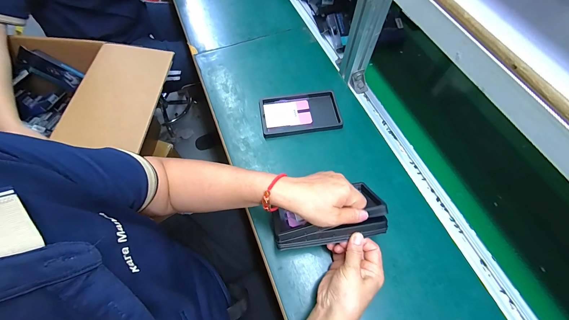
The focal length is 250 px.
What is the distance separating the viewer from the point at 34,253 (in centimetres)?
16.1

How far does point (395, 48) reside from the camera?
606mm

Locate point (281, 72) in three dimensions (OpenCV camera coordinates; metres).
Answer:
(-0.008, -0.201, 0.576)

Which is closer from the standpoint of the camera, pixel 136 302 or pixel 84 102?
pixel 136 302

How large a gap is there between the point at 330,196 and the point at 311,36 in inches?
18.86

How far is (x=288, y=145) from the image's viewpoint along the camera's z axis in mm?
493

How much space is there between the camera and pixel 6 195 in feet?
0.547

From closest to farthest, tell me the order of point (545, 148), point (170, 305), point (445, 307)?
point (170, 305), point (545, 148), point (445, 307)

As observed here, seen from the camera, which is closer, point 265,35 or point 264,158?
point 264,158

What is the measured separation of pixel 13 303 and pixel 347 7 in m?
0.721

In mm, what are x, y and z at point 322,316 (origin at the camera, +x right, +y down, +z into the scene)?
(48, 199, 318)

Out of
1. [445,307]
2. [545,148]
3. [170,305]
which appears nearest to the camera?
[170,305]

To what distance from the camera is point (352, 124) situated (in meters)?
0.518

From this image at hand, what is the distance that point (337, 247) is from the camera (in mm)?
363

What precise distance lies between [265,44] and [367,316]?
1.940 ft

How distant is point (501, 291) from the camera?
1.263 ft

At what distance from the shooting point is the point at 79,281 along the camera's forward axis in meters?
0.178

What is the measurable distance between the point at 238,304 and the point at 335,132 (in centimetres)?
36.4

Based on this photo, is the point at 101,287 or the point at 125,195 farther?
the point at 125,195

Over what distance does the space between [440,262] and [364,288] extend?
0.171 meters

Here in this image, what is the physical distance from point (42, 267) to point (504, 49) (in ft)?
1.574

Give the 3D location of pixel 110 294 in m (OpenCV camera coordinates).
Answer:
(-0.131, 0.102, 0.189)

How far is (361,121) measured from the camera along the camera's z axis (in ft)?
1.718
